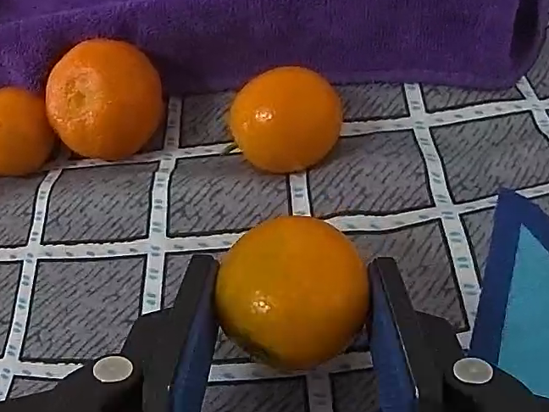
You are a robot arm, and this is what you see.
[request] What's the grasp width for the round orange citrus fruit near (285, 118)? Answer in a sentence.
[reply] I'd put it at 3.2 cm.
